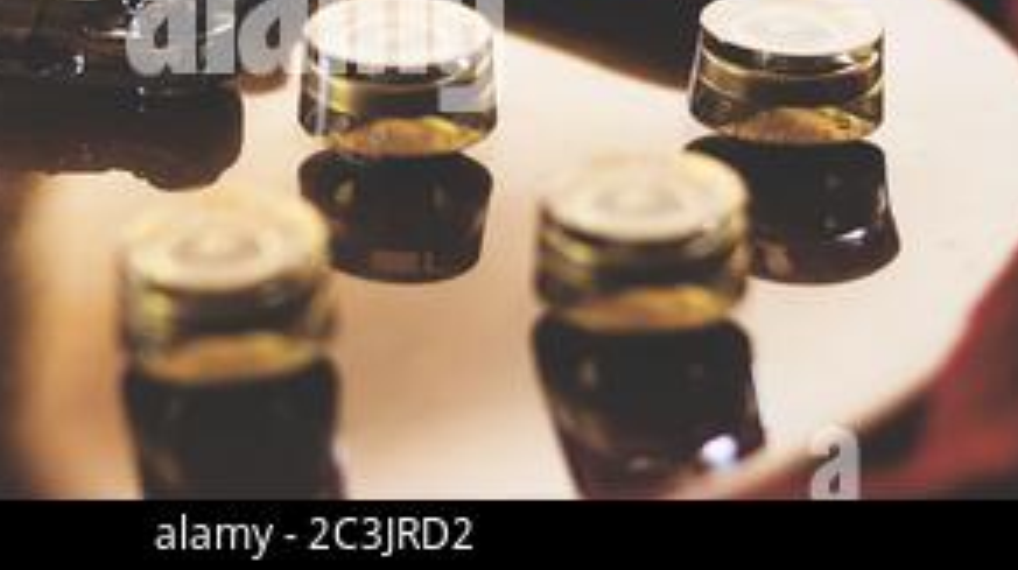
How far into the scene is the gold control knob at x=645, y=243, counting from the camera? 35.8 cm
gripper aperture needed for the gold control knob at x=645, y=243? 2.6 cm
